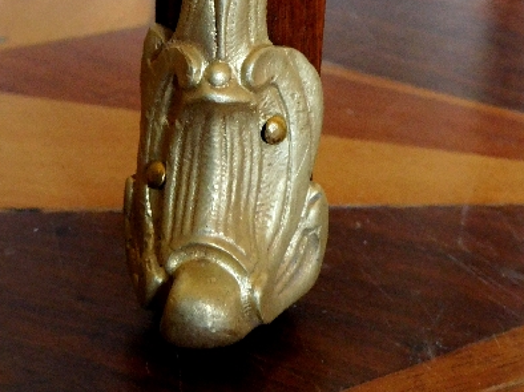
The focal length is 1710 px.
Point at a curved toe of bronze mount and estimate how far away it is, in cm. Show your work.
Location: (205, 307)
Endpoints: (178, 269), (229, 344)
Apparent size = sqrt((229 - 178)**2 + (344 - 269)**2) = 91 px
Actual size ~ 1.7 cm
Depth = focal length * actual size / apparent size = 1710 * 1.7 / 91 = 31.9 cm
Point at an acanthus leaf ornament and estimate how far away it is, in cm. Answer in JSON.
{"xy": [225, 136], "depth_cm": 33.2}
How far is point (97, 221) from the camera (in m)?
0.383
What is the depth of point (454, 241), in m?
0.378
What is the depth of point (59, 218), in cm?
38.3
